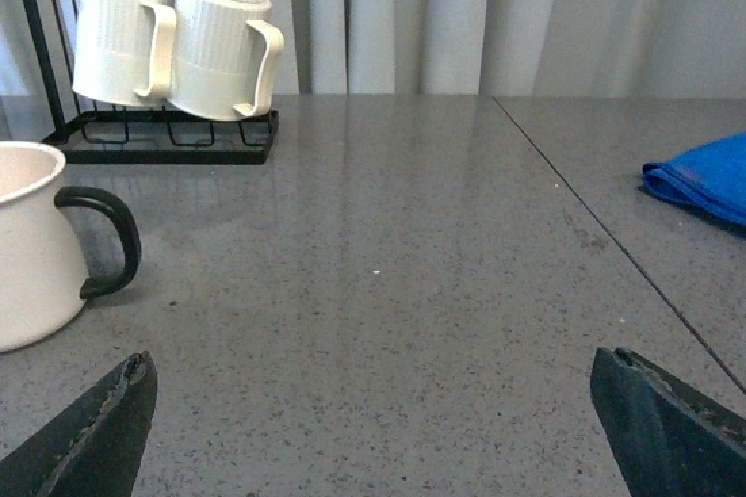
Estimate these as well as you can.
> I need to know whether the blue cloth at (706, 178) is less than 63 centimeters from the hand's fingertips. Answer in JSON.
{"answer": true}
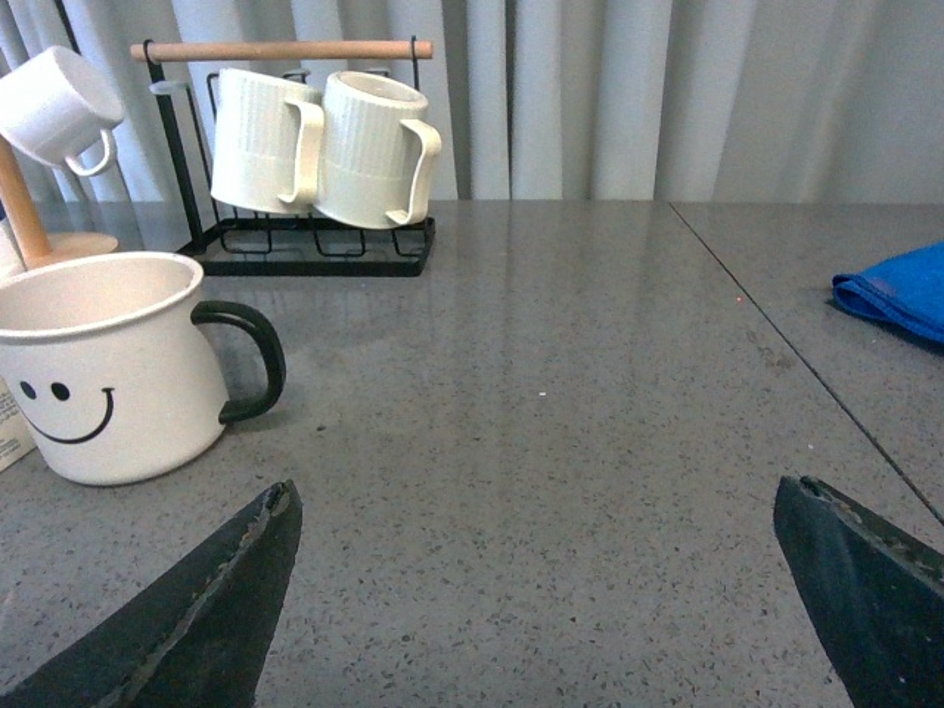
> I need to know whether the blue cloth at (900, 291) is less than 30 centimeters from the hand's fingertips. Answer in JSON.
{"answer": false}
